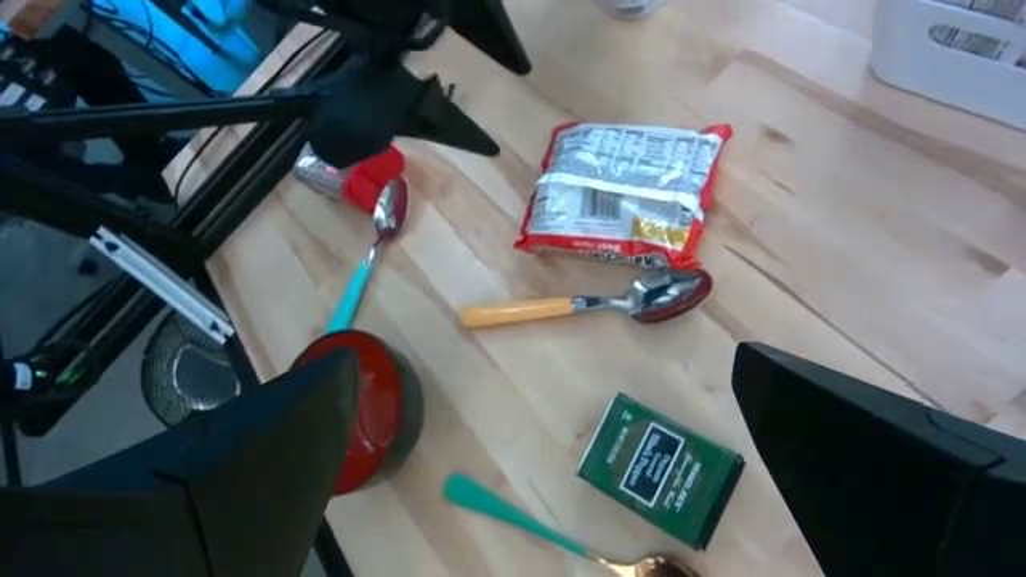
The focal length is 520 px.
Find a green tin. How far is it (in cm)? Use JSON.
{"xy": [661, 457], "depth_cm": 30.2}
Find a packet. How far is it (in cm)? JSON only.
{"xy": [629, 191], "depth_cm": 35.6}
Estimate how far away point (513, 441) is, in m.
0.372
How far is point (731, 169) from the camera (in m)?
0.372
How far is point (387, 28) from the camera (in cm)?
27.4
